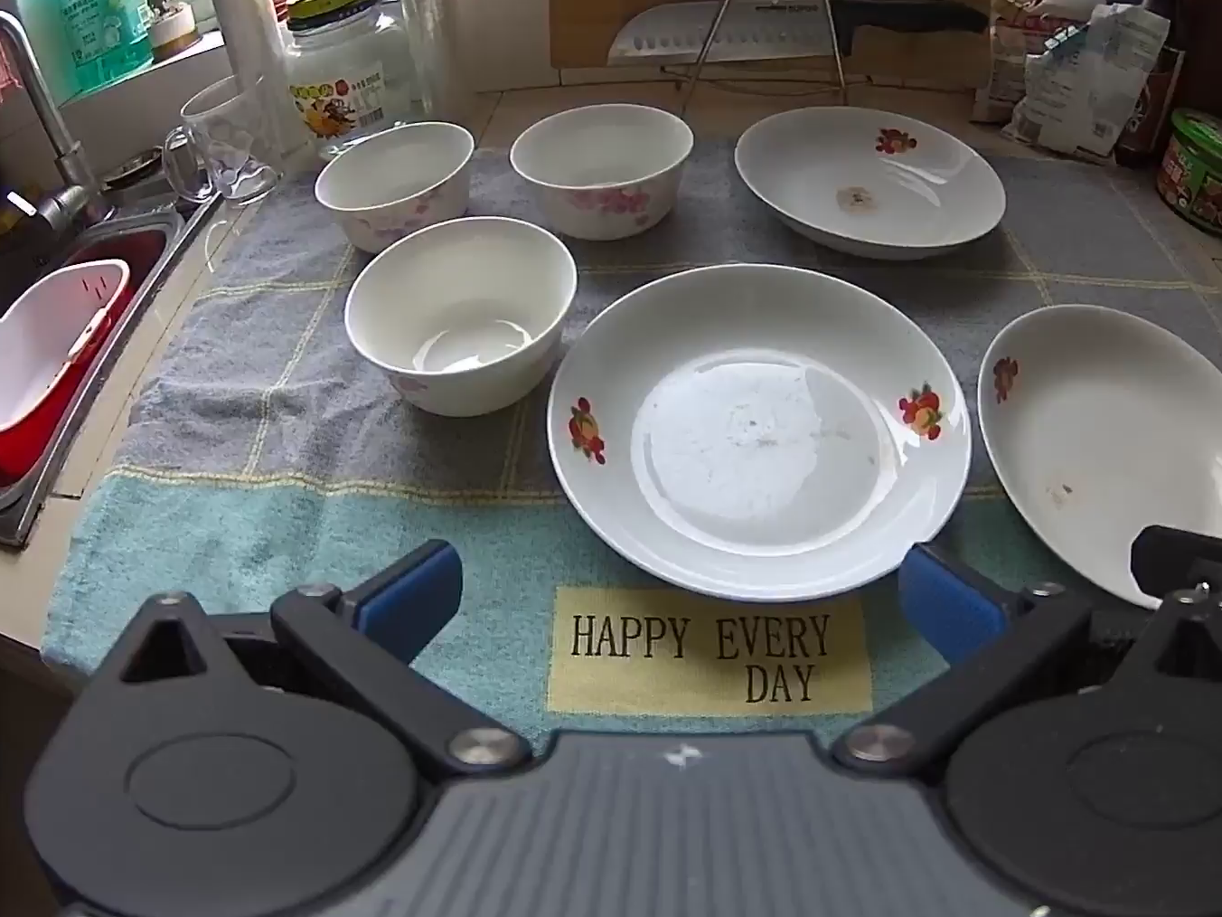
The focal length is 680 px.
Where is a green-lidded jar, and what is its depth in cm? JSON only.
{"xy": [1214, 174], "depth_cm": 39.8}
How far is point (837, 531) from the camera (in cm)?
26.2
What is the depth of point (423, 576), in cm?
12.5
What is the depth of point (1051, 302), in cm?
36.5
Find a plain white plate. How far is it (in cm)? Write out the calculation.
Position in the image: (752, 435)
Opposite edges: (548, 432), (970, 432)
Span in the image = 970 - 548 = 422 px
Real span ≈ 17.5 cm
Depth = focal length · real span / span in the image = 680 · 17.5 / 422 = 28.2 cm
